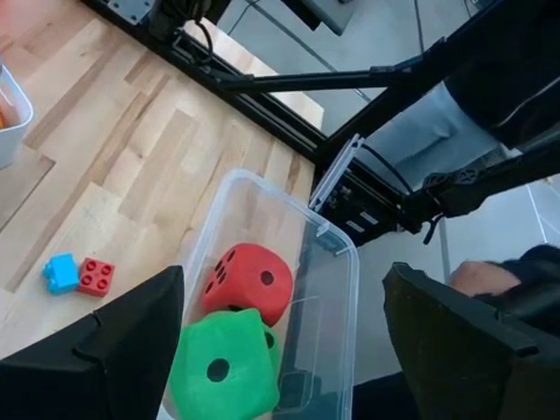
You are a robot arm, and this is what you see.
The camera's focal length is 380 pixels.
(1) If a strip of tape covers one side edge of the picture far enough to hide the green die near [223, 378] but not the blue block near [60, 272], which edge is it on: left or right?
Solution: right
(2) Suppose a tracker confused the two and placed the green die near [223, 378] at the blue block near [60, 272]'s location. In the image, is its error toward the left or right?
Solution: left
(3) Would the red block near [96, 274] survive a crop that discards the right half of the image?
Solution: yes
